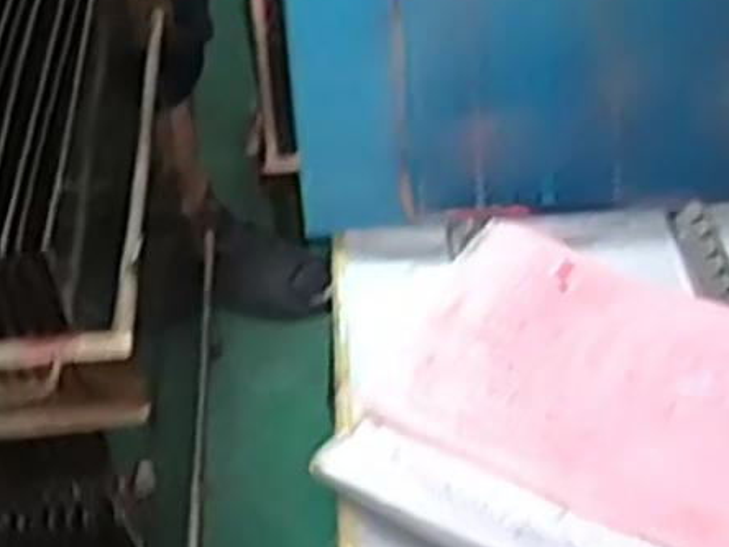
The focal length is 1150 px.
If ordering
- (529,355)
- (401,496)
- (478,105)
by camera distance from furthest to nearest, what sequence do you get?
(478,105), (529,355), (401,496)

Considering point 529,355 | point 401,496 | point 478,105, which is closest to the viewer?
point 401,496

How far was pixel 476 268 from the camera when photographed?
851 mm

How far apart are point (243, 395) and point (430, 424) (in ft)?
2.55

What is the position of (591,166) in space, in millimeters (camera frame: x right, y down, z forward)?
(175, -82, 907)

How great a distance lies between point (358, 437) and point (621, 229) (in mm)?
321

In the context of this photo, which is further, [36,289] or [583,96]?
[583,96]

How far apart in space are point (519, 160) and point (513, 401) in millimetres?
234

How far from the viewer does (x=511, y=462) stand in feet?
2.35

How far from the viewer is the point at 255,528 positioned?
131.8 cm

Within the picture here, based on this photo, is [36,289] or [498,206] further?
[498,206]

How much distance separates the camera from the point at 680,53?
0.88 meters

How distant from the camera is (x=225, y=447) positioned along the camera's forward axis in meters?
1.42

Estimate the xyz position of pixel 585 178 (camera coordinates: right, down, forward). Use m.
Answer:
(0.170, -0.073, 0.908)

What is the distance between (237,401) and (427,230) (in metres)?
0.63

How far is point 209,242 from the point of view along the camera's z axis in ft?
4.79

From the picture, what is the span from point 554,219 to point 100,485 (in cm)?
44.3

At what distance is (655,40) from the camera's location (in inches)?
34.35

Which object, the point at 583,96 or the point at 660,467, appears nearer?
the point at 660,467

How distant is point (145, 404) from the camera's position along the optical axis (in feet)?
2.84

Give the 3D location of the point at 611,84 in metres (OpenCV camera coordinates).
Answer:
(0.186, -0.143, 0.894)

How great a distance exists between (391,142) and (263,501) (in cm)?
58.9

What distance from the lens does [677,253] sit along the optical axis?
0.90m
